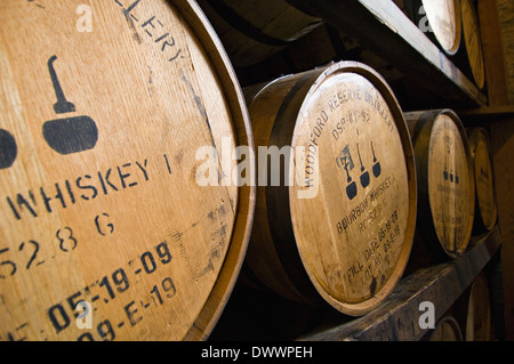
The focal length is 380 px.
the smaller barrel in background at (332, 187) ↔ the wooden rack beam at (417, 293) distance	47.7 cm
nearer item, the smaller barrel in background at (332, 187) vs the wooden rack beam at (417, 293)	the smaller barrel in background
